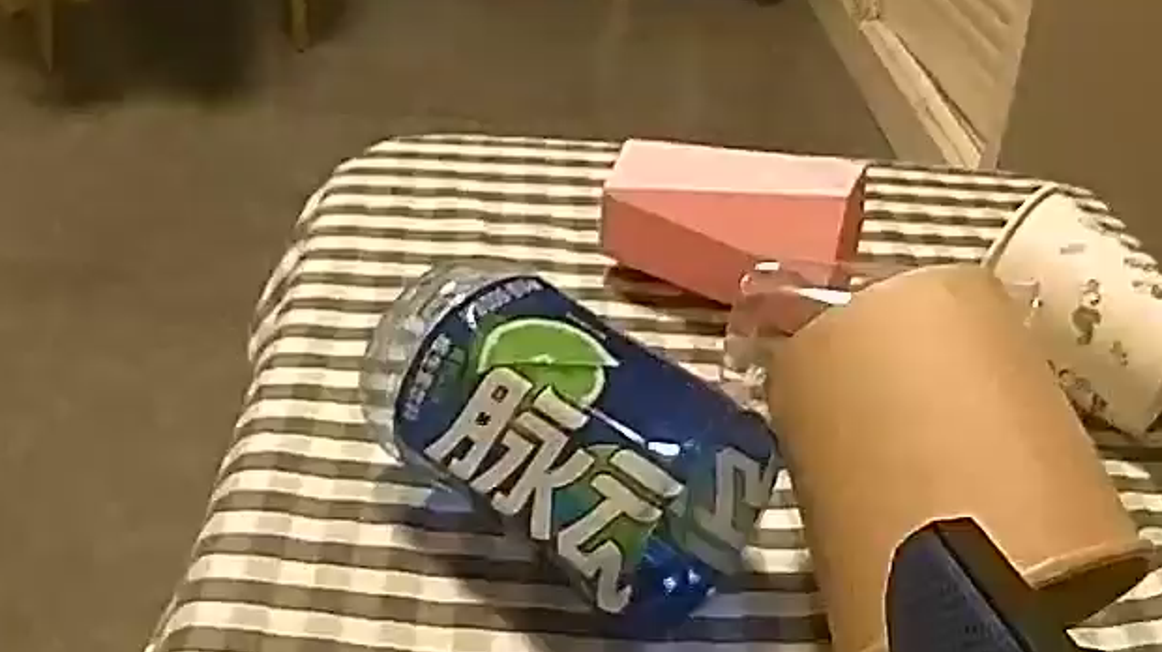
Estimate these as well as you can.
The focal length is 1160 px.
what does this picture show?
a few items, including a blue-labelled bottle, a pink box, a brown cylinder and a patterned paper cup, sit on a checked tablecloth with a dark gripper tip at the edge.

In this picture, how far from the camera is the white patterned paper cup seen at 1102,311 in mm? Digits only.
351

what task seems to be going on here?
picking up or moving tabletop items

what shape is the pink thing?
a rectangular box

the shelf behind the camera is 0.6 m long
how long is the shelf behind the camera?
0.6 m

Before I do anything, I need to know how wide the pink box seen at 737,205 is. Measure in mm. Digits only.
59

